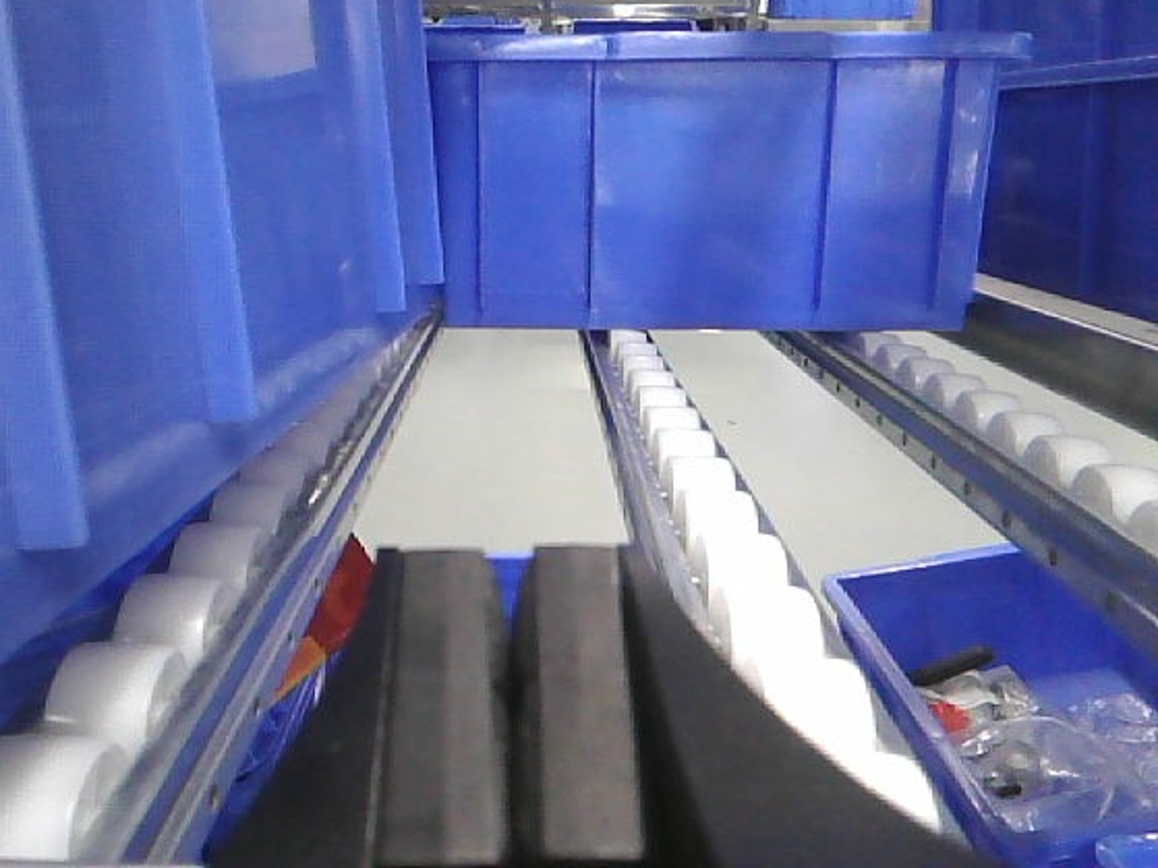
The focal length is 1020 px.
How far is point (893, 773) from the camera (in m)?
0.236
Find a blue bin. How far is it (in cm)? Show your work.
Location: (663, 204)
Opposite edges: (728, 34), (728, 326)
Size in the image = 326 - 34 = 292 px
Real size: about 17.2 cm
Depth = focal length * real size / size in the image = 1020 * 17.2 / 292 = 60.1 cm
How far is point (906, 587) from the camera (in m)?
1.074
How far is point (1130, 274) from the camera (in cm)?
61.6
